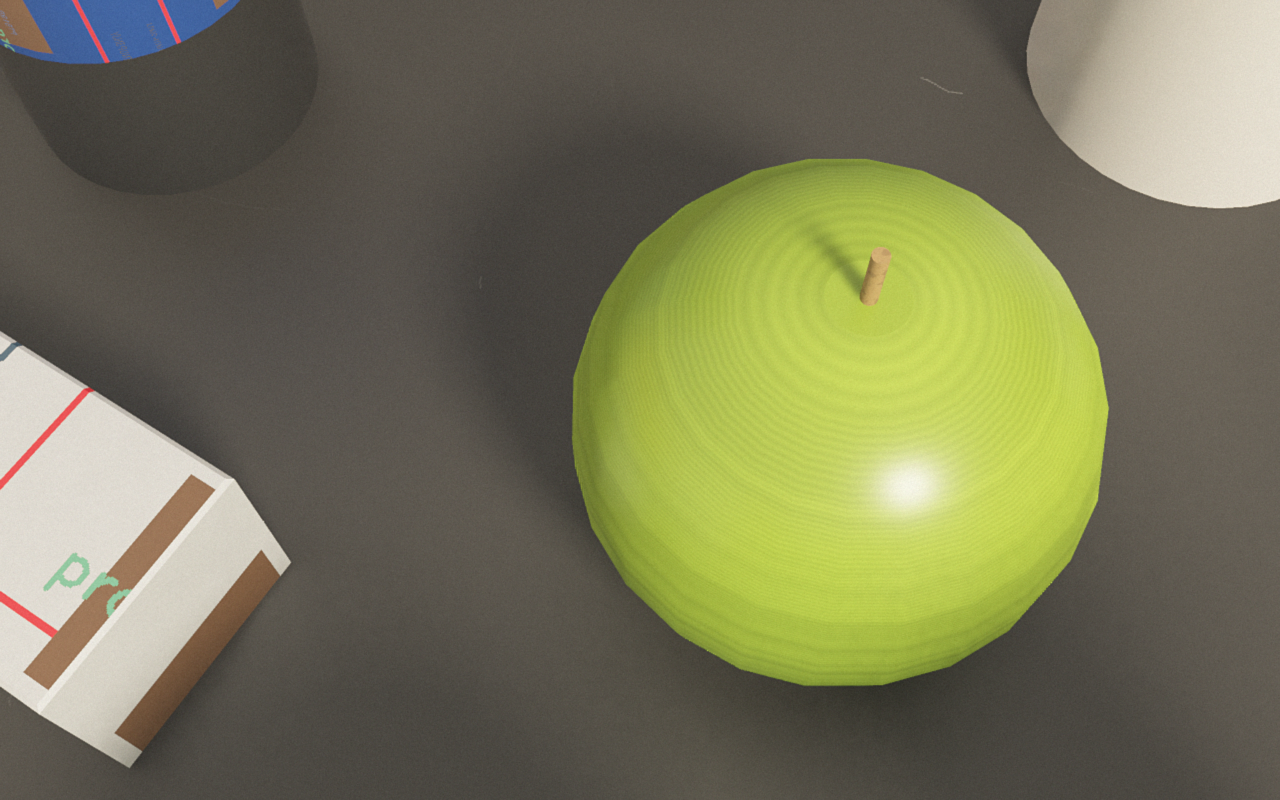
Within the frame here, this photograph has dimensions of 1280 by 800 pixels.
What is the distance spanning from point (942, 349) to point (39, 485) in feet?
0.443

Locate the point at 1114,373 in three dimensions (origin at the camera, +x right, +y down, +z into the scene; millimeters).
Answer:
(91, -5, 255)

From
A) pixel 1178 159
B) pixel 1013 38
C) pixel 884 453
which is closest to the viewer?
pixel 884 453

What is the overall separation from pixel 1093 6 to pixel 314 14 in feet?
0.537

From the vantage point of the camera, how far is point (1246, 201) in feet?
0.889

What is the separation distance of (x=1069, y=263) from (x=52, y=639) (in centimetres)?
19.6

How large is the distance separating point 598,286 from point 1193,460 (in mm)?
117

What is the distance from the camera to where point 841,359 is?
17.2 centimetres

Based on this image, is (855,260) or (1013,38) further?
(1013,38)

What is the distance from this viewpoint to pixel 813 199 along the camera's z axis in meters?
0.187

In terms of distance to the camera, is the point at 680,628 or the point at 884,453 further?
the point at 680,628

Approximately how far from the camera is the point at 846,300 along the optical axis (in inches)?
6.91

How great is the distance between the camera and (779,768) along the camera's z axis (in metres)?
0.222

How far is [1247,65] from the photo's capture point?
0.237 m

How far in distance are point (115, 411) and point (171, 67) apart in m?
0.072

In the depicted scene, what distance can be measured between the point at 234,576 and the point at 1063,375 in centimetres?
13.4

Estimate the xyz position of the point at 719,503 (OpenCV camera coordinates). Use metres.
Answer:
(0.010, 0.014, 0.176)

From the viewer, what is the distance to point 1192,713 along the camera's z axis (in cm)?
22.6

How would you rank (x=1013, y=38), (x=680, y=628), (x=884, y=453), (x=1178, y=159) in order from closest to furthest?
(x=884, y=453) < (x=680, y=628) < (x=1178, y=159) < (x=1013, y=38)

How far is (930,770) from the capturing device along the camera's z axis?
222mm

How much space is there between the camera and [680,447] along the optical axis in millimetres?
178

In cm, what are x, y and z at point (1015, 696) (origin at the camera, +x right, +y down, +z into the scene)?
(6.4, 5.0, 22.8)
